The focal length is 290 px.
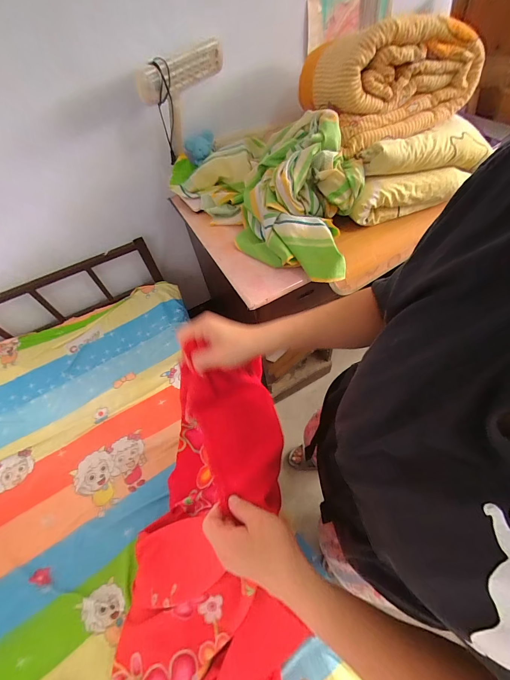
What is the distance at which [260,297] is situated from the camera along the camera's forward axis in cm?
82.9

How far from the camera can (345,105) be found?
2.735ft

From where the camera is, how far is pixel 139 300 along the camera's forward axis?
4.636 ft

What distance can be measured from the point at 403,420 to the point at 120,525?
93.6 centimetres

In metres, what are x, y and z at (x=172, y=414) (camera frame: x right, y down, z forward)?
(-0.294, 0.266, 1.048)

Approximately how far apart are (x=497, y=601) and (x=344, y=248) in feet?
2.86

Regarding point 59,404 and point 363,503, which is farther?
point 59,404

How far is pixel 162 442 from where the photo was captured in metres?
0.97

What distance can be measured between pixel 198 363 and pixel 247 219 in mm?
784

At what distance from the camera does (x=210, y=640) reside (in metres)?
0.64

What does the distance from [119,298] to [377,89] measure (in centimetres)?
127.9

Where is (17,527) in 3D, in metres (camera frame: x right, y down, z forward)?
(-0.710, 0.560, 0.881)

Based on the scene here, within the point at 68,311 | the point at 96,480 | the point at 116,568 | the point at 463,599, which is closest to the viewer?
the point at 463,599

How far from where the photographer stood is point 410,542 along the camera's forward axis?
0.23 metres

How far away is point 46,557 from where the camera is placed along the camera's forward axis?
83.4cm

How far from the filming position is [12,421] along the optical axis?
1.09 metres

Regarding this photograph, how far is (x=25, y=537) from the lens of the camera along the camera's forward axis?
863 mm

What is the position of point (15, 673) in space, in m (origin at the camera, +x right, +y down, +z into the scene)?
(-0.569, 0.795, 0.701)

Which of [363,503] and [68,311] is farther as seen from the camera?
[68,311]

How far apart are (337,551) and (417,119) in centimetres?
116.7

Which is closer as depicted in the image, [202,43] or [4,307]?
[202,43]

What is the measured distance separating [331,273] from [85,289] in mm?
1094

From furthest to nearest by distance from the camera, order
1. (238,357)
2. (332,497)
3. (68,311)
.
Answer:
1. (68,311)
2. (332,497)
3. (238,357)
